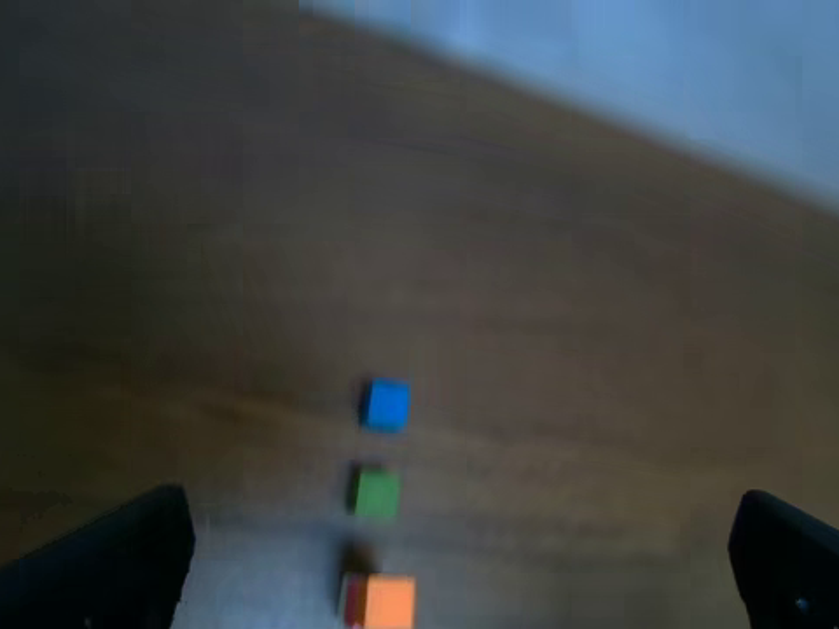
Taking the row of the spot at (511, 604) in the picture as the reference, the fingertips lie above it.
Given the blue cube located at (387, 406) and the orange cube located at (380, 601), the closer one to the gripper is the orange cube.
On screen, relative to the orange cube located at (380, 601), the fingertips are higher.
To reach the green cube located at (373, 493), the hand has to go left.
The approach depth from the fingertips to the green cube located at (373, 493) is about 20.7 centimeters.
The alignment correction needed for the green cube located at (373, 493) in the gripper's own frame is 6.7 centimeters left and 19.8 centimeters down.
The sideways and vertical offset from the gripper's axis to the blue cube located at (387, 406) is 6.4 centimeters left and 16.2 centimeters down.
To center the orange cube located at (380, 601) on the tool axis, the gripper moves 5.0 centimeters left and 20.6 centimeters down.
